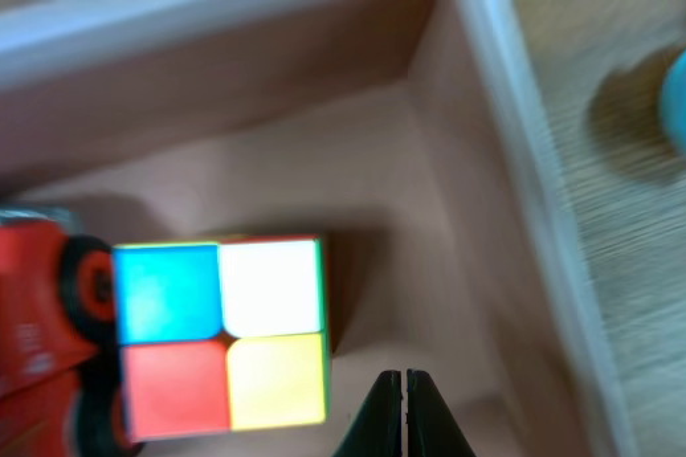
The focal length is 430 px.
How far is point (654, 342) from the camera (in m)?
0.180
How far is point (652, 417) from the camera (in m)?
0.182
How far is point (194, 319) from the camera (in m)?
0.097
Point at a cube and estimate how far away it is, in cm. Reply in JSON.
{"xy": [220, 300], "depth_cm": 9.7}
